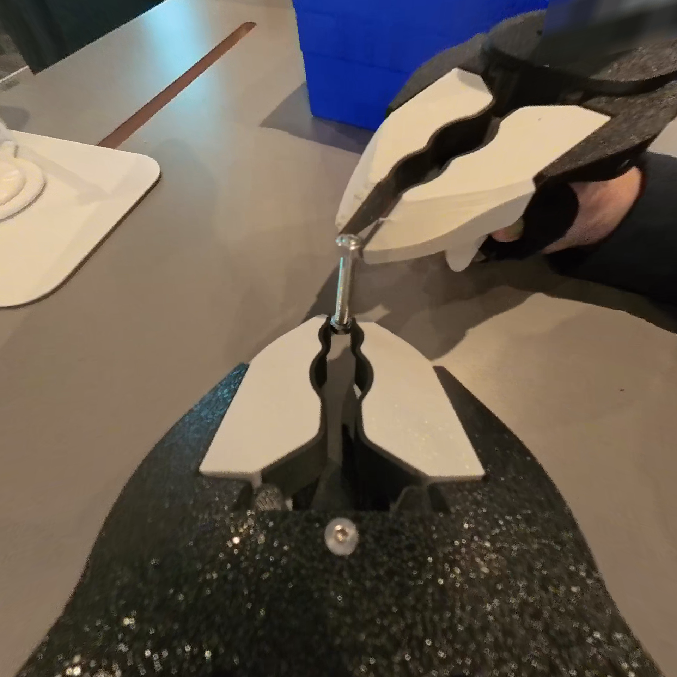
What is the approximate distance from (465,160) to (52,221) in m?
0.29

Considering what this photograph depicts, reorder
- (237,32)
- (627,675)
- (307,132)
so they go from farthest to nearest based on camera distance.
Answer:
(237,32) > (307,132) > (627,675)

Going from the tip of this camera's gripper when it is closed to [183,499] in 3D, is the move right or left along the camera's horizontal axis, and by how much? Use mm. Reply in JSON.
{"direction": "left", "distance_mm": 32}

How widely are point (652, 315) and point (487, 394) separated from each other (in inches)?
5.38

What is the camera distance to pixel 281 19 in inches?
16.88

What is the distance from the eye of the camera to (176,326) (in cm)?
17.9

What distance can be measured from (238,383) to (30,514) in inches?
5.37

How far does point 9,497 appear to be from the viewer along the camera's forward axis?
0.438 feet

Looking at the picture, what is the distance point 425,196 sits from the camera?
0.300ft

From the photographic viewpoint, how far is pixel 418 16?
7.96 inches

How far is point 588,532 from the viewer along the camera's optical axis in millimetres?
132

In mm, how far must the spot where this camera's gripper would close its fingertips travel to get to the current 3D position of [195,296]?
108

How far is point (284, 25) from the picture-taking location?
41.8 centimetres

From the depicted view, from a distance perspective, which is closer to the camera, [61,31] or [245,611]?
[245,611]

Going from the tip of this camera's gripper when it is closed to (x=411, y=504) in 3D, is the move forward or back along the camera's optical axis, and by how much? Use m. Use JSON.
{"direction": "back", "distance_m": 0.086}

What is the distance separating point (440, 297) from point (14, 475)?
25.2cm

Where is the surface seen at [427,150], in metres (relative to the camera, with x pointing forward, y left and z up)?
(0.104, -0.032, 0.069)

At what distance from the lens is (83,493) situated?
0.14m

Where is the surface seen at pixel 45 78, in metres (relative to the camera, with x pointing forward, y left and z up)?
(0.327, 0.337, 0.299)

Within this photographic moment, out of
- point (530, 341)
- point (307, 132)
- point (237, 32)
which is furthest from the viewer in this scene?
point (237, 32)

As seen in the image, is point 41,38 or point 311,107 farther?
point 41,38

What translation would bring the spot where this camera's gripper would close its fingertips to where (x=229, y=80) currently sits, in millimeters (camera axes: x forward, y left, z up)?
(191, 129, 295)

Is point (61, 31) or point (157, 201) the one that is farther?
point (61, 31)

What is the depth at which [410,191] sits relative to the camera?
93mm

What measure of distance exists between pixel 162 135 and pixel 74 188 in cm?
9.8

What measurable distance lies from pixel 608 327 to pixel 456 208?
170 mm

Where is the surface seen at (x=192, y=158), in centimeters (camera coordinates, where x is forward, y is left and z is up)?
(26.2, 13.5, 16.6)
